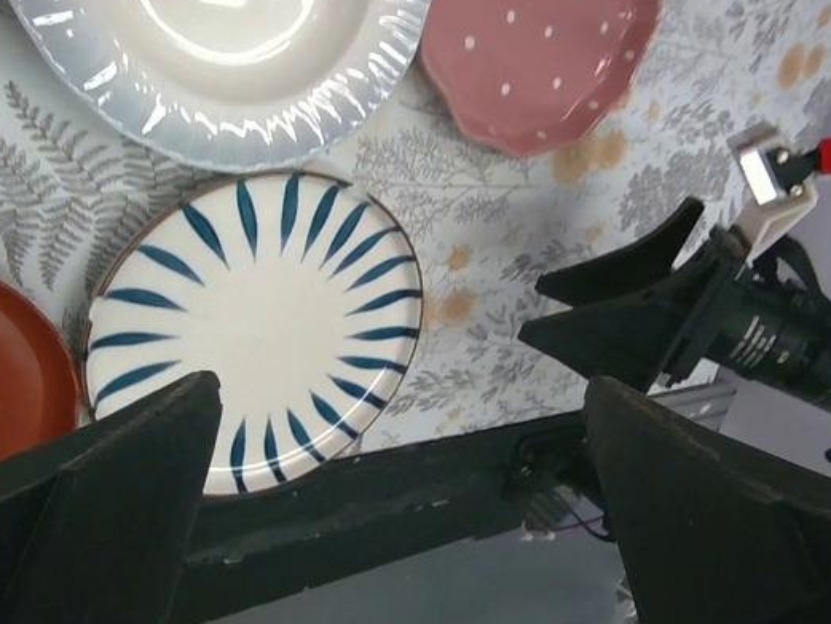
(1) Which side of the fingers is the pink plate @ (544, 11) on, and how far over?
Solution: right 8.3 cm
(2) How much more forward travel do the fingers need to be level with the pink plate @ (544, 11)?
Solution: 30.0 cm
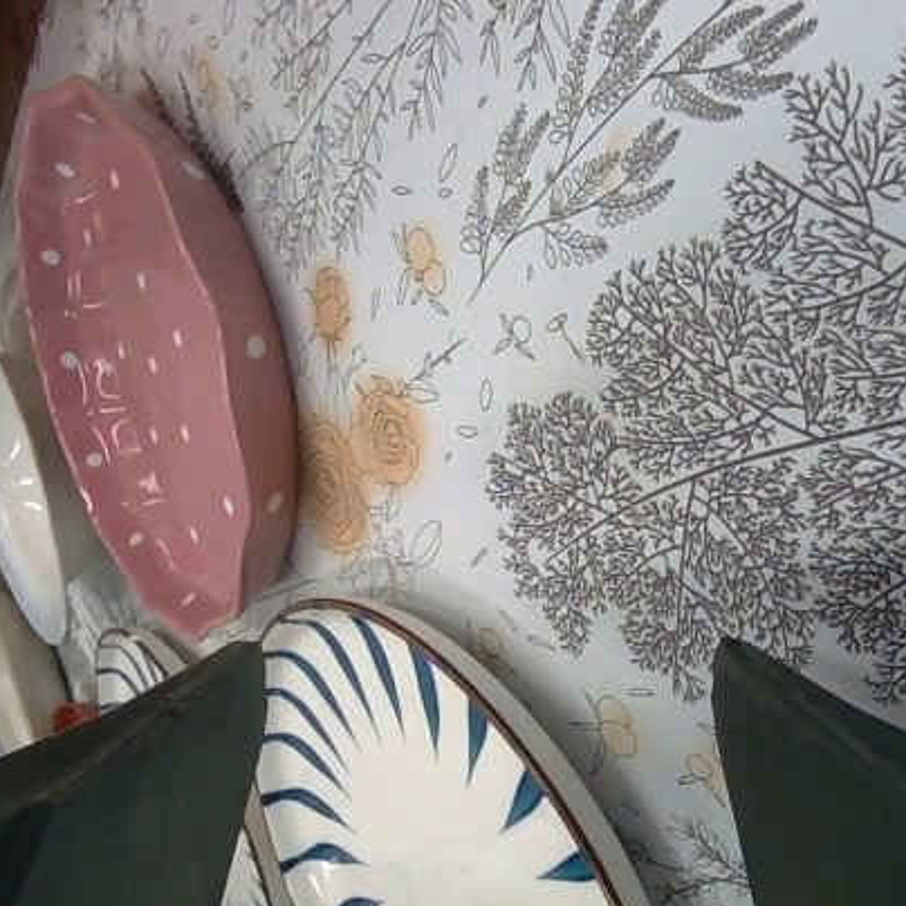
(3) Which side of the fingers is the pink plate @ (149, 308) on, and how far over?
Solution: left 12.2 cm
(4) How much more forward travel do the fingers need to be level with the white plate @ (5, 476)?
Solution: 26.8 cm
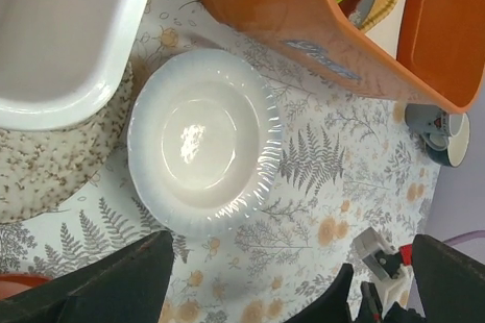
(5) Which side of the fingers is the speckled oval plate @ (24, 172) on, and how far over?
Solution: left 20.4 cm
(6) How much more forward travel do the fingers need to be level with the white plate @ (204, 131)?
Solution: 23.1 cm
